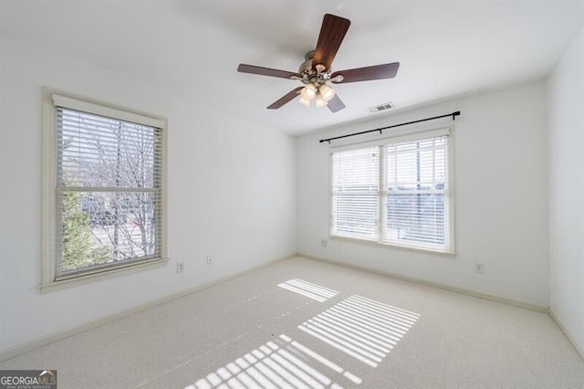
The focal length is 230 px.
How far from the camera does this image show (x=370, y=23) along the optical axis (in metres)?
1.71

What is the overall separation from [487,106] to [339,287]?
9.78 ft

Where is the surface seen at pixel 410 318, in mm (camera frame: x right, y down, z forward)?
(1244, 1301, 2422)

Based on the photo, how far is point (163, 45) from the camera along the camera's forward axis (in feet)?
6.48

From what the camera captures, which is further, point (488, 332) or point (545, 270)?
point (545, 270)

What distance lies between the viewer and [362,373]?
5.52 feet

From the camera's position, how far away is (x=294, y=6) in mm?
1564

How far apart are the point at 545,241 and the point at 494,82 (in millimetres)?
1849

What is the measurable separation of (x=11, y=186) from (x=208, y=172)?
179 cm

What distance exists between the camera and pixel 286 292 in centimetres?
306

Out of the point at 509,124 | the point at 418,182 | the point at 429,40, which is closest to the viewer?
the point at 429,40

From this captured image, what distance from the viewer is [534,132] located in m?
2.58

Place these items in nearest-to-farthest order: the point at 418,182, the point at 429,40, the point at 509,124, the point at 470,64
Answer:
1. the point at 429,40
2. the point at 470,64
3. the point at 509,124
4. the point at 418,182

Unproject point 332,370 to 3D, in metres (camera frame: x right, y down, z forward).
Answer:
(0.30, 1.31, 1.71)

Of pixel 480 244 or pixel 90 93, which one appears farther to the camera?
pixel 480 244

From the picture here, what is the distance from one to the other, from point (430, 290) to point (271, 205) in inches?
110

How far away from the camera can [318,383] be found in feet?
5.25

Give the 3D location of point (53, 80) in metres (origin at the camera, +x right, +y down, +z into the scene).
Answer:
(-2.14, -1.02, 2.06)

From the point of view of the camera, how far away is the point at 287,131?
4.48 m

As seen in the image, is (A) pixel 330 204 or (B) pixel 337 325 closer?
(B) pixel 337 325

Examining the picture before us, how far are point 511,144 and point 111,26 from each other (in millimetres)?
4132

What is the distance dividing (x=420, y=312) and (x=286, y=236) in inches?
105

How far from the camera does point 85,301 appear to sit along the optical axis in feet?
7.23
